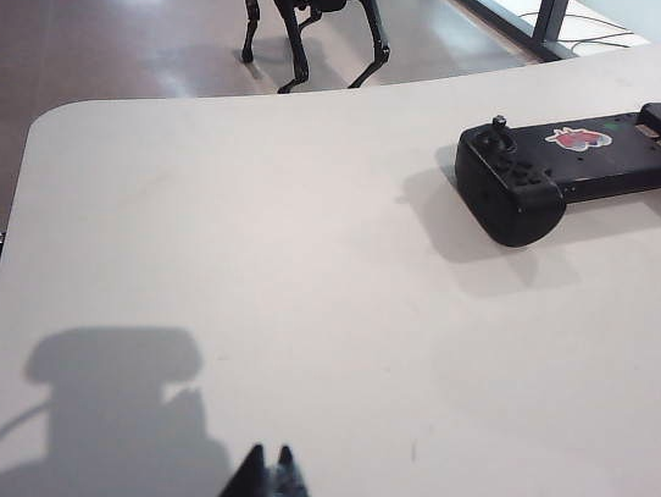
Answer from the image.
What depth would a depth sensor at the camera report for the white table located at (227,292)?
The z-distance from the camera to the white table located at (227,292) is 35cm.
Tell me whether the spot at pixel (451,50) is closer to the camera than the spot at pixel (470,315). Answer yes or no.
No
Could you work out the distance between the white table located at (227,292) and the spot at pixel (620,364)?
The Euclidean distance from the white table located at (227,292) to the spot at pixel (620,364) measures 24cm.
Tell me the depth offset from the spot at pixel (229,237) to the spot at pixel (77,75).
From the viewpoint, the spot at pixel (77,75) is farther than the spot at pixel (229,237) by approximately 168cm.
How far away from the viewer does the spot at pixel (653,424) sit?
The z-distance from the camera to the spot at pixel (653,424) is 29cm.
